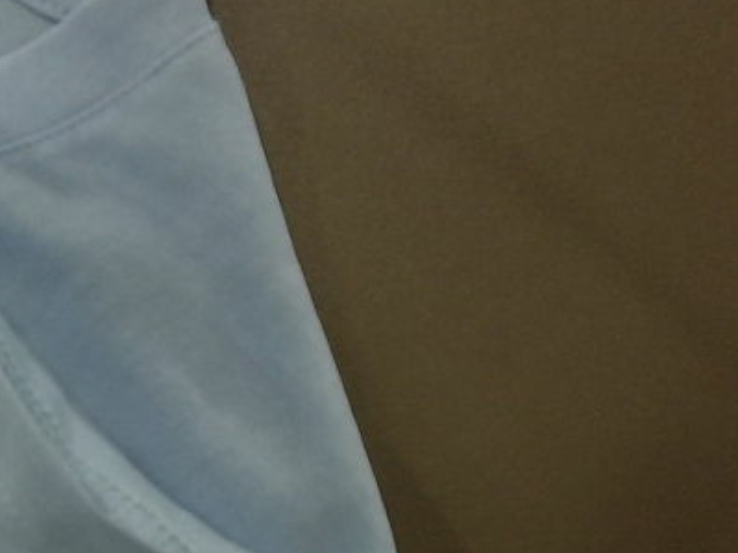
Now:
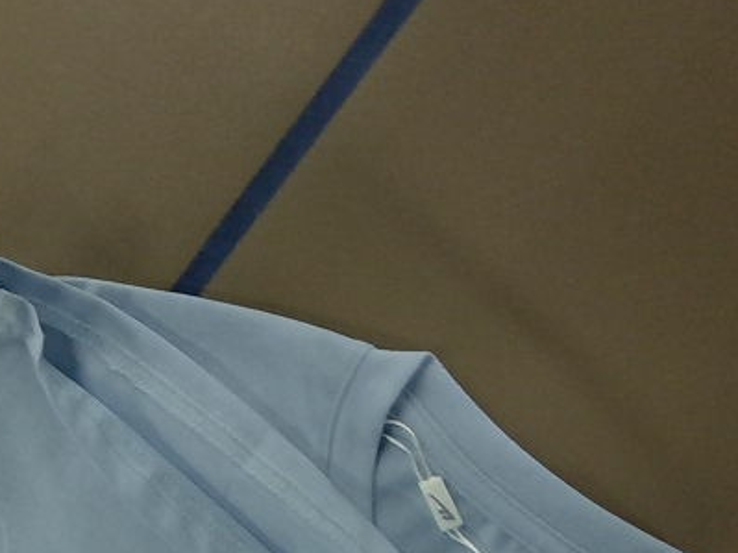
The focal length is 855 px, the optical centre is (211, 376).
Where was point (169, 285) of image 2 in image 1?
out of view
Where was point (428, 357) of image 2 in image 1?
out of view
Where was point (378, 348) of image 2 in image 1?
out of view
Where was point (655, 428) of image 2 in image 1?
out of view
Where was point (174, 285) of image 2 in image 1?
out of view
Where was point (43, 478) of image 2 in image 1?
out of view
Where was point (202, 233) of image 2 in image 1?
out of view
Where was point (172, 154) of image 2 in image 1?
out of view
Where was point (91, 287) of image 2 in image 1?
out of view
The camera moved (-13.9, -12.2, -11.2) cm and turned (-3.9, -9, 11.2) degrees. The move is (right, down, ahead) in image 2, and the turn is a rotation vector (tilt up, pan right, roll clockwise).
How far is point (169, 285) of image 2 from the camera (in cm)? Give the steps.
Match in image 1: out of view, so can't triangulate
Depth by eye ≈ 31.4 cm
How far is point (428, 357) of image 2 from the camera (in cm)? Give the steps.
Match in image 1: out of view, so can't triangulate
Depth by eye ≈ 28.9 cm
